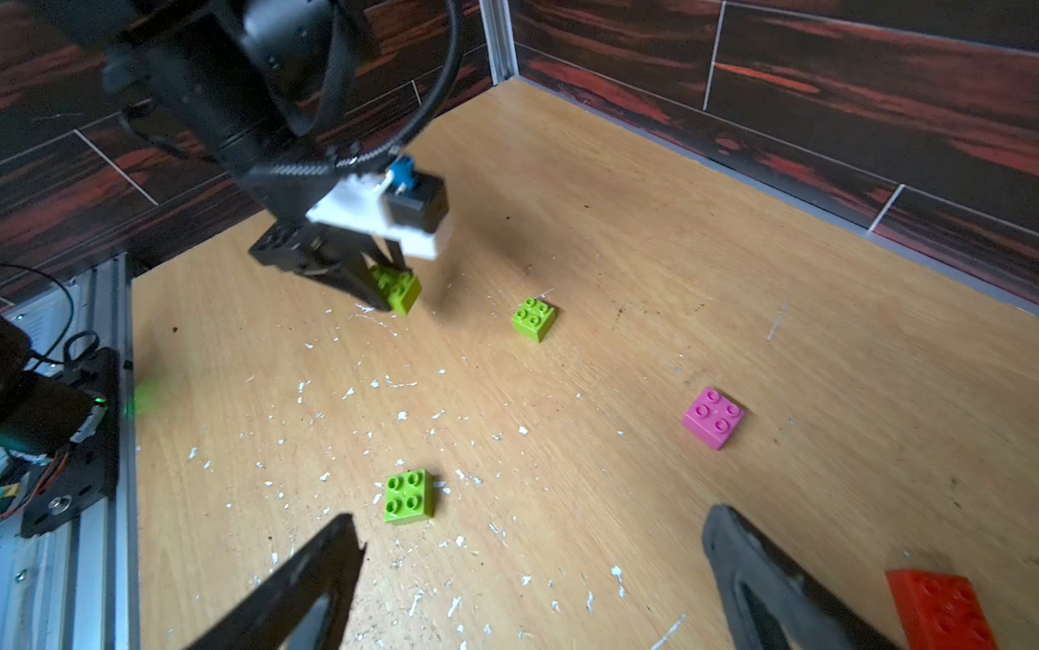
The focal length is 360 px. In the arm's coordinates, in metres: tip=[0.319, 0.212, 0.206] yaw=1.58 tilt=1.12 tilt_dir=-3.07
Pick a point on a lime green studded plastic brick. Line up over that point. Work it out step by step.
Lime green studded plastic brick: pixel (409, 488)
Going straight down, the gripper lands at: (562, 588)
Gap right in the picture ≈ -0.116 m
Gap up in the picture ≈ 0.059 m
Picture right, in the arm's axes = (cos(yaw), sin(yaw)) = (cos(1.58), sin(1.58)) = (-0.009, 1.000)
Picture up, in the arm's axes = (-sin(yaw), cos(yaw)) = (-1.000, -0.009)
Move = gap right * picture right + gap up * picture up = -0.116 * (-0.009, 1.000) + 0.059 * (-1.000, -0.009) = (-0.058, -0.117) m
Target = tip + move = (0.319, 0.212) + (-0.058, -0.117) = (0.261, 0.095) m
Length of the move = sqrt((-0.058)^2 + (-0.117)^2) = 0.131 m
Already lined up (within 0.02 m)? 0.131 >= 0.02, so no
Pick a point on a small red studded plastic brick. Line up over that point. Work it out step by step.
Small red studded plastic brick: pixel (936, 601)
Going straight down, the gripper lands at: (562, 588)
Gap right in the picture ≈ 0.212 m
Gap up in the picture ≈ -0.007 m
Picture right, in the arm's axes = (cos(yaw), sin(yaw)) = (cos(1.58), sin(1.58)) = (-0.009, 1.000)
Picture up, in the arm's axes = (-sin(yaw), cos(yaw)) = (-1.000, -0.009)
Move = gap right * picture right + gap up * picture up = 0.212 * (-0.009, 1.000) + (-0.007) * (-1.000, -0.009) = (0.005, 0.212) m
Target = tip + move = (0.319, 0.212) + (0.005, 0.212) = (0.324, 0.424) m
Length of the move = sqrt(0.005^2 + 0.212^2) = 0.212 m
Already lined up (within 0.02 m)? 0.212 >= 0.02, so no
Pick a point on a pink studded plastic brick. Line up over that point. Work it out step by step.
Pink studded plastic brick: pixel (712, 418)
Going straight down, the gripper lands at: (562, 588)
Gap right in the picture ≈ 0.121 m
Gap up in the picture ≈ 0.099 m
Picture right, in the arm's axes = (cos(yaw), sin(yaw)) = (cos(1.58), sin(1.58)) = (-0.009, 1.000)
Picture up, in the arm's axes = (-sin(yaw), cos(yaw)) = (-1.000, -0.009)
Move = gap right * picture right + gap up * picture up = 0.121 * (-0.009, 1.000) + 0.099 * (-1.000, -0.009) = (-0.100, 0.120) m
Target = tip + move = (0.319, 0.212) + (-0.100, 0.120) = (0.219, 0.332) m
Length of the move = sqrt((-0.100)^2 + 0.120^2) = 0.156 m
Already lined up (within 0.02 m)? 0.156 >= 0.02, so no
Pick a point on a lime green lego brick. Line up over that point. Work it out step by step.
Lime green lego brick: pixel (398, 283)
Going straight down, the gripper lands at: (562, 588)
Gap right in the picture ≈ -0.136 m
Gap up in the picture ≈ 0.214 m
Picture right, in the arm's axes = (cos(yaw), sin(yaw)) = (cos(1.58), sin(1.58)) = (-0.009, 1.000)
Picture up, in the arm's axes = (-sin(yaw), cos(yaw)) = (-1.000, -0.009)
Move = gap right * picture right + gap up * picture up = -0.136 * (-0.009, 1.000) + 0.214 * (-1.000, -0.009) = (-0.213, -0.138) m
Target = tip + move = (0.319, 0.212) + (-0.213, -0.138) = (0.106, 0.074) m
Length of the move = sqrt((-0.213)^2 + (-0.138)^2) = 0.254 m
Already lined up (within 0.02 m)? 0.254 >= 0.02, so no
